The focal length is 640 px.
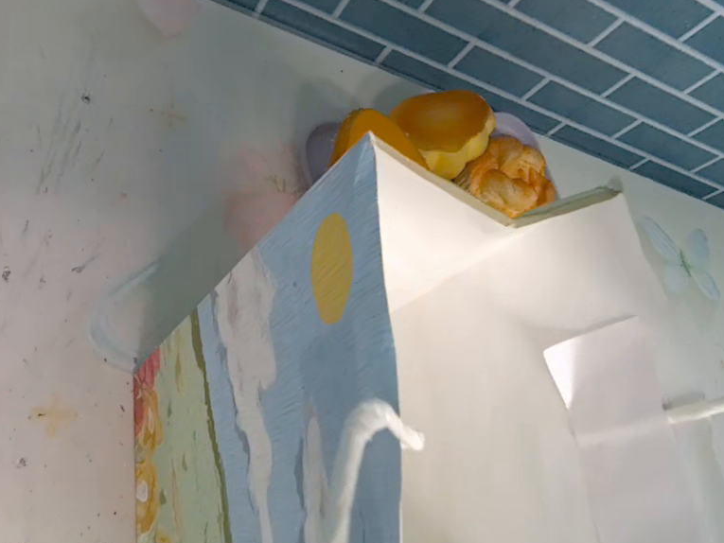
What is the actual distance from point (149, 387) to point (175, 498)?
7.5cm

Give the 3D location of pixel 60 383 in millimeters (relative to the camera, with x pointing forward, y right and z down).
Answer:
(360, -180, 62)

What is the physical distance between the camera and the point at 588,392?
235 millimetres

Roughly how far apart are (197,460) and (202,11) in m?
0.363

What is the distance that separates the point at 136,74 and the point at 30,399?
234 millimetres

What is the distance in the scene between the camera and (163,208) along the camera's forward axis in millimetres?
434

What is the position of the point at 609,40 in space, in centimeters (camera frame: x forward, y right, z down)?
(60.4, 21.8, -19.4)

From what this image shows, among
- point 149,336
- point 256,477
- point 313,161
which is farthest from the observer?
point 313,161

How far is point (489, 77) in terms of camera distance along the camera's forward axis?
644 mm

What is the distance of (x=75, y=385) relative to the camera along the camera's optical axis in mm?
364

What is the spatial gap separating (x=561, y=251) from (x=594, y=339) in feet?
0.099

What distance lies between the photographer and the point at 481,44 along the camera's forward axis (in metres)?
0.605

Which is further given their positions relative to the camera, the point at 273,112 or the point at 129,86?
the point at 273,112

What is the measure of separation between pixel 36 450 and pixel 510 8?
0.489 m

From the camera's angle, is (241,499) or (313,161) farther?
(313,161)

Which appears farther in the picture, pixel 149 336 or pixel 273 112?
pixel 273 112

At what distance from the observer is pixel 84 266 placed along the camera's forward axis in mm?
391

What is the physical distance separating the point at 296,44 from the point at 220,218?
0.590 ft

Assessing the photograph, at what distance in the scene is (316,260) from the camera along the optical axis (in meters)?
0.195

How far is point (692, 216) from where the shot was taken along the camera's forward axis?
0.795m

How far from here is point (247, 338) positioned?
0.226 meters

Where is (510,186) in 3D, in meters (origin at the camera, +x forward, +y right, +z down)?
(0.558, 0.121, -0.066)

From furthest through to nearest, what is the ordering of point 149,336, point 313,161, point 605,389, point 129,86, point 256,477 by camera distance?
1. point 313,161
2. point 129,86
3. point 149,336
4. point 605,389
5. point 256,477
